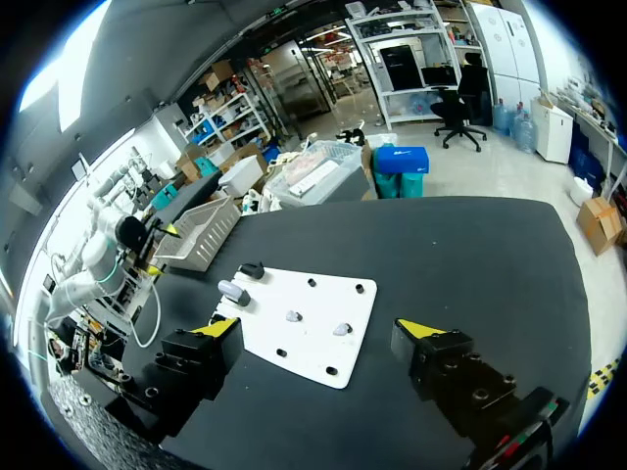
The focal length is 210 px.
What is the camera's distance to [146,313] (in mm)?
519

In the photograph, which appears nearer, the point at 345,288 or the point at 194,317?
the point at 345,288

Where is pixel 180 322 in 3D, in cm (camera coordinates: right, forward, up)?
(-34.6, 41.2, -19.4)

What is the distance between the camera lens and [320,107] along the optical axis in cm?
450.8

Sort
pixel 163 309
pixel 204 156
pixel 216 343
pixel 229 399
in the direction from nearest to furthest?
pixel 216 343, pixel 229 399, pixel 163 309, pixel 204 156

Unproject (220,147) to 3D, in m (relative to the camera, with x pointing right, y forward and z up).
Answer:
(-1.426, 2.554, 1.453)

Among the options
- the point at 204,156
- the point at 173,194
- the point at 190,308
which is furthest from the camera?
the point at 204,156

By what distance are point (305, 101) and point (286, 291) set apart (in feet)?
18.493

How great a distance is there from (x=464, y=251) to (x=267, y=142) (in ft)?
12.019

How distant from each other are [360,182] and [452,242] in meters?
0.608

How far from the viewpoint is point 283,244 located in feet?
1.450

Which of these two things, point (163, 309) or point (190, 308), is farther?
point (163, 309)

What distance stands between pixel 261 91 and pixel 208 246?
10.662ft

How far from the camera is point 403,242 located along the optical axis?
12.66 inches

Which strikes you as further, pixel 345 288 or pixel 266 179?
pixel 266 179

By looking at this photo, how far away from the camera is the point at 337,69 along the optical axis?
392.0 cm

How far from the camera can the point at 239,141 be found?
3615 mm

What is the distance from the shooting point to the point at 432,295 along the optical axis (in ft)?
0.799

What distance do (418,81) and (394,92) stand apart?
0.392 metres

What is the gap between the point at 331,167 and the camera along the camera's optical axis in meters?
0.824

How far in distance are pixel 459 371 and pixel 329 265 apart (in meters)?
0.307

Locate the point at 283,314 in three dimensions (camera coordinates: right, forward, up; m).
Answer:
(-0.054, 0.313, -0.110)

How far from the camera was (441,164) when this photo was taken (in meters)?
1.590
